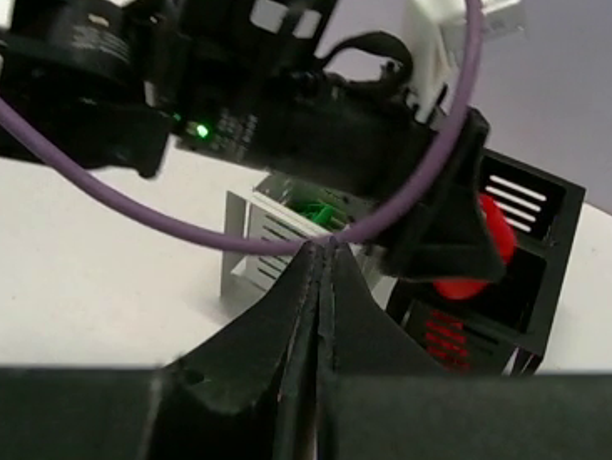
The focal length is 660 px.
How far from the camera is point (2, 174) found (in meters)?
0.648

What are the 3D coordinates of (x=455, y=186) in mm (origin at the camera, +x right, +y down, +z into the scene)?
(78, -23, 334)

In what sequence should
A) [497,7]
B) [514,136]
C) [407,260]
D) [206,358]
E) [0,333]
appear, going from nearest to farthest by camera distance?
[206,358] → [497,7] → [407,260] → [0,333] → [514,136]

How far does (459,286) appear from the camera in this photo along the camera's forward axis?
16.71 inches

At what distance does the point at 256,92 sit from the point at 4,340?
33.9cm

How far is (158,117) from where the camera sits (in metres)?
0.292

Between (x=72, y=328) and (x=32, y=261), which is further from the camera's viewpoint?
(x=32, y=261)

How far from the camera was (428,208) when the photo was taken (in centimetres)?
33.0

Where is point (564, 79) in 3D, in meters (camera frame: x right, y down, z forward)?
(0.270, -0.157, 0.656)

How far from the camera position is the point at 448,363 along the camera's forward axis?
1.582ft

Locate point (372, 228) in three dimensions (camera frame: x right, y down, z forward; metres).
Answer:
(0.032, -0.001, 0.315)

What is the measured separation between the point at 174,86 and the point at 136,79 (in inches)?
0.66

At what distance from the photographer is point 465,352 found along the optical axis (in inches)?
18.14

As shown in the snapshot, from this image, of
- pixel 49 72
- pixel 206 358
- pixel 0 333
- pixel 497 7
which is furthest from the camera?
pixel 0 333

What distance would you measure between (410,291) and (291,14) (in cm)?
22.9

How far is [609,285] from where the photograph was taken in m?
0.643

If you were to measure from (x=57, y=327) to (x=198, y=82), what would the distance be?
316 millimetres

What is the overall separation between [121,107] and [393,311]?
9.89 inches

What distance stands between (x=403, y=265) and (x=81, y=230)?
0.365 metres

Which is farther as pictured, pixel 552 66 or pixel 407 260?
pixel 552 66

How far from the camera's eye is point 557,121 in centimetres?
68.8

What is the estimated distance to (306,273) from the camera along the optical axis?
4.87 inches
